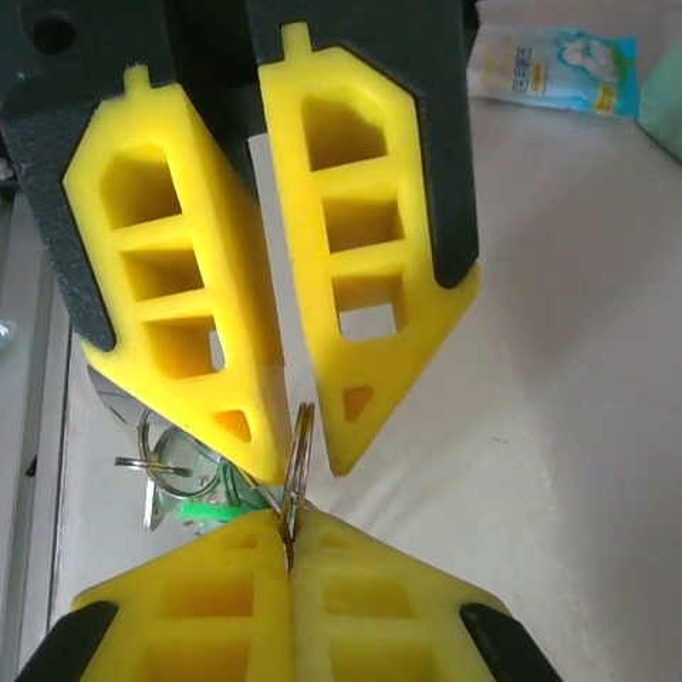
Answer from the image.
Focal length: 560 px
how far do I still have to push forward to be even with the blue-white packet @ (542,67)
0.37 meters

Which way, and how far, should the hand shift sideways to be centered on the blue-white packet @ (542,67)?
0.18 meters to the right

